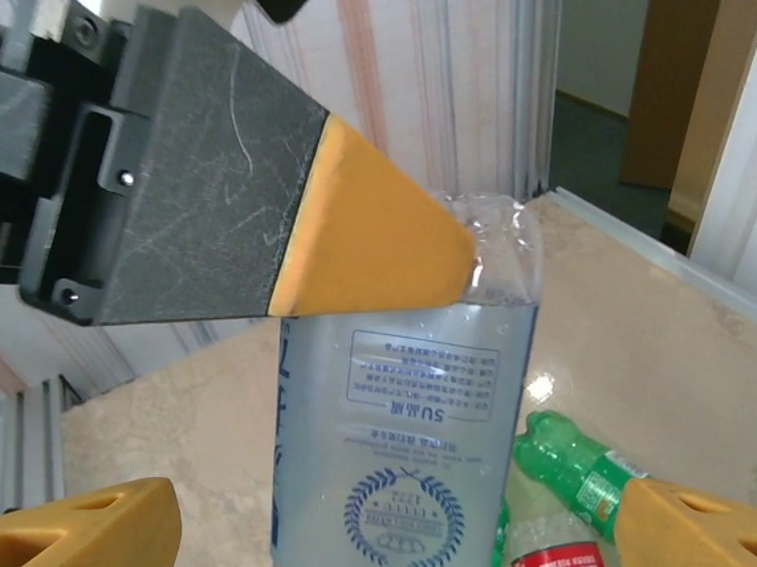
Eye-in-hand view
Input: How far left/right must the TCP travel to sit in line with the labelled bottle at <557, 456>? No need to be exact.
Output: Right 13 cm.
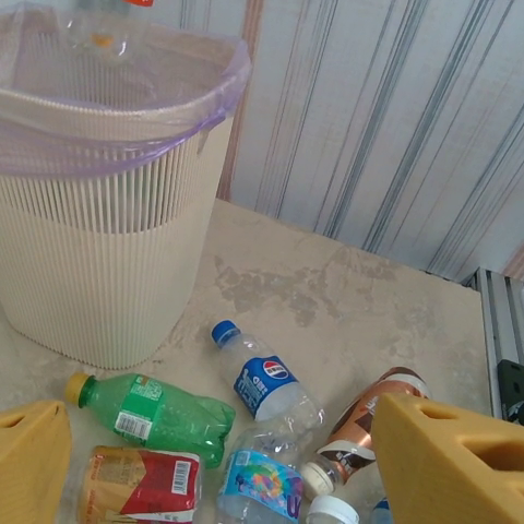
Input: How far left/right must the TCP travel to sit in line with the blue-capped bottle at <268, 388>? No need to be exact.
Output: Right 5 cm.
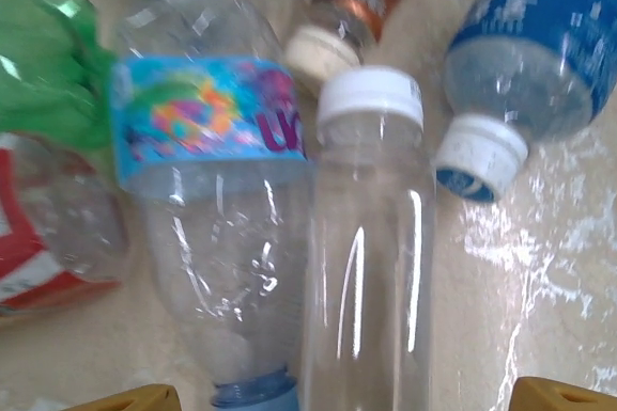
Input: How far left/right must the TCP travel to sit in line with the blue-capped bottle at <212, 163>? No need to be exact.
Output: Left 4 cm.
